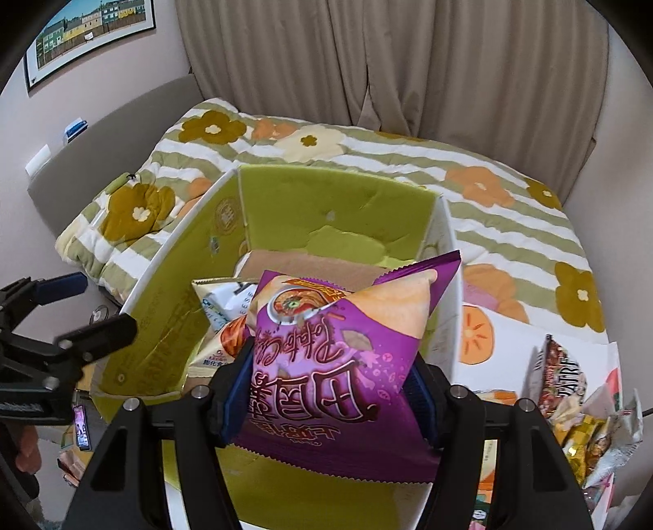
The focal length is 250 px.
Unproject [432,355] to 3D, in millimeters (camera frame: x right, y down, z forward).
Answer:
(83, 60, 178)

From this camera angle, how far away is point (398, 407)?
7.3 cm

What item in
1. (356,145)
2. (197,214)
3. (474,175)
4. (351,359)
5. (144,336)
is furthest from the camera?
(356,145)

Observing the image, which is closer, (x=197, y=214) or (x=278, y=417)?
(x=278, y=417)

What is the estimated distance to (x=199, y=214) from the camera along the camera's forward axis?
222mm

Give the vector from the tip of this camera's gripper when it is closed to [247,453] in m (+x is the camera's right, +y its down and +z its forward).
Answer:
(-0.075, 0.126, 0.052)

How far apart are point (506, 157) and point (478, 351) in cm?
124.5

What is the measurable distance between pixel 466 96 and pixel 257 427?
4.242ft

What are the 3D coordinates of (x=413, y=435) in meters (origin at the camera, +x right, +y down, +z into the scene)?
(0.030, 0.054, 0.071)

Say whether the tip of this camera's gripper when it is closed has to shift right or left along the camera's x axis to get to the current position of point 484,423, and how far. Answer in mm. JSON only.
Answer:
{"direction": "right", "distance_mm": 45}

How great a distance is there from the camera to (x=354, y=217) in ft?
0.950

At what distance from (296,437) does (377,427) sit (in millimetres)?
33

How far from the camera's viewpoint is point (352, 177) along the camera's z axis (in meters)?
0.256

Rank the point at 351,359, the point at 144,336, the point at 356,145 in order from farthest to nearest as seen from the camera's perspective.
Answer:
the point at 356,145, the point at 144,336, the point at 351,359

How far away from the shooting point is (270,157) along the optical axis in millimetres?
852

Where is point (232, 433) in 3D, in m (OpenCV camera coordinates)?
(-0.030, 0.050, 0.065)

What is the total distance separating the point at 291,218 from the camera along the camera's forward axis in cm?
30.3

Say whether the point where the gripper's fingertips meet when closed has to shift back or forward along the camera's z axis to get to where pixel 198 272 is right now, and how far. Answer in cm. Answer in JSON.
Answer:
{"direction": "forward", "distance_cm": 10.6}

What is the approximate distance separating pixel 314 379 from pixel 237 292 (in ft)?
0.491

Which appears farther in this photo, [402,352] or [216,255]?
[216,255]

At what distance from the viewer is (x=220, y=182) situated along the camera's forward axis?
243 millimetres

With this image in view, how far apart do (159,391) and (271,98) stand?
4.753 ft

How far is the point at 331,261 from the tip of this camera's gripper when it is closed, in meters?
0.203

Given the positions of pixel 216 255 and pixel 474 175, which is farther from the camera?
pixel 474 175

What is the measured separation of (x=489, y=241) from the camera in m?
0.604

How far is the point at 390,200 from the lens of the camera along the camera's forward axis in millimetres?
262

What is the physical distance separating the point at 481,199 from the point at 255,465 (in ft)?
3.024
